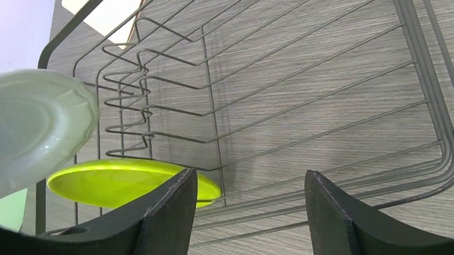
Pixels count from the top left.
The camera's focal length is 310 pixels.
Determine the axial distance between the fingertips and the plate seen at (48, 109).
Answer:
About 0.083 meters, forward only.
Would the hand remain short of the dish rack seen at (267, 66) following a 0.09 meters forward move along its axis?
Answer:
Yes.
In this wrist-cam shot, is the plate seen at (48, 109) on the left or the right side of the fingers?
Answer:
Going by the photo, left.
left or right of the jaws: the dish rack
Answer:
Going by the photo, right.
